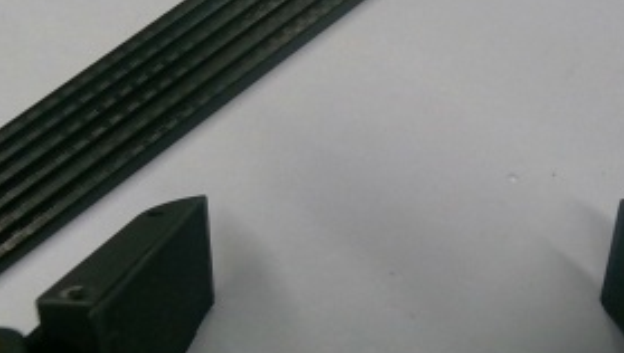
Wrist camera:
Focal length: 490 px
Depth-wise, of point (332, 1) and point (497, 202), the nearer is point (497, 202).
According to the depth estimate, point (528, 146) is 117 millimeters from the camera.
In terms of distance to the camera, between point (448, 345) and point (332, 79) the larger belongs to point (332, 79).
